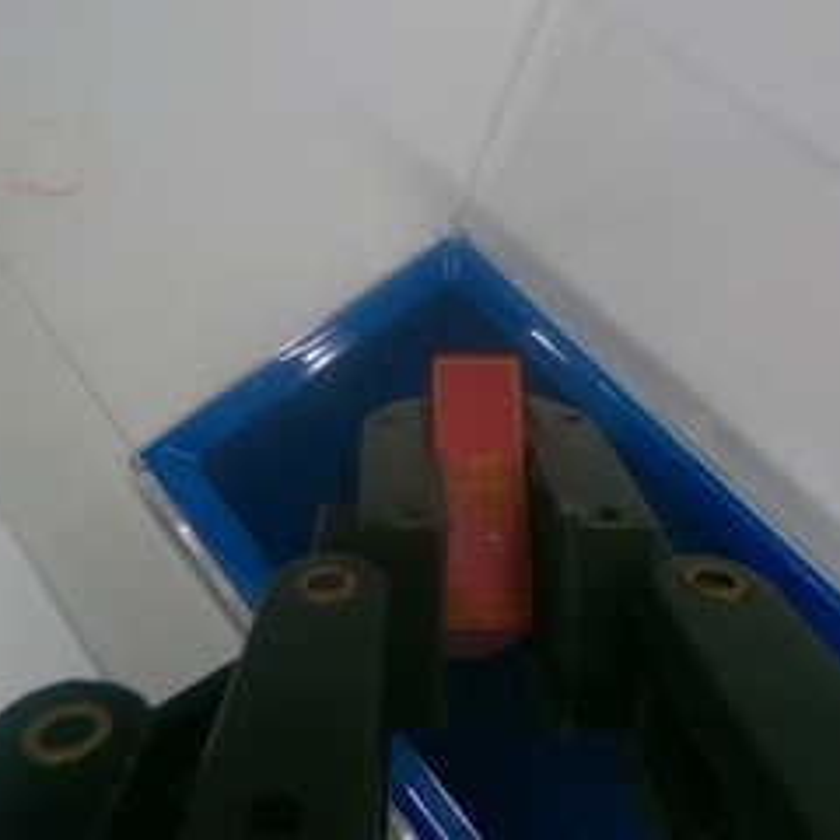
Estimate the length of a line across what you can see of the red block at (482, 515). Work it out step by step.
Real size: about 3.8 cm
Opposite edges: (475, 357), (489, 654)
Apparent size = sqrt((489 - 475)^2 + (654 - 357)^2) = 297 px
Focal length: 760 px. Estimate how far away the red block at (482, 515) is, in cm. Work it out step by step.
Depth = focal length * real size / apparent size = 760 * 3.8 / 297 = 9.7 cm
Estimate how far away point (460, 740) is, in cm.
12.7
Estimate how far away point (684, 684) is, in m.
0.062
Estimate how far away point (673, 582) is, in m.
0.070
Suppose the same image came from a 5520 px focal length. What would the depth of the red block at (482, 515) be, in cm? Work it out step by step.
Depth = focal length * real size / apparent size = 5520 * 3.8 / 297 = 70.6 cm
